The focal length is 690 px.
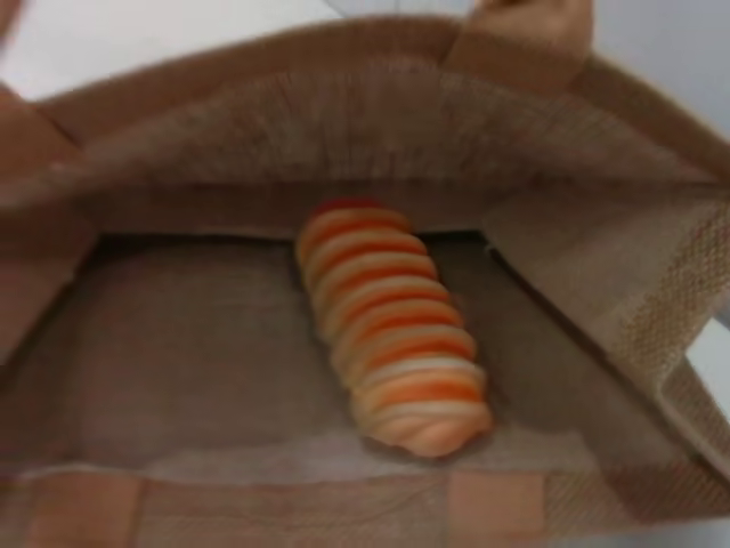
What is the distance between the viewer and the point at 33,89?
0.507 m

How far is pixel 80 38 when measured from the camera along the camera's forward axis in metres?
0.566

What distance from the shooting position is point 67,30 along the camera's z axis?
22.61 inches

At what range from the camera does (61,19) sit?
58.7 centimetres
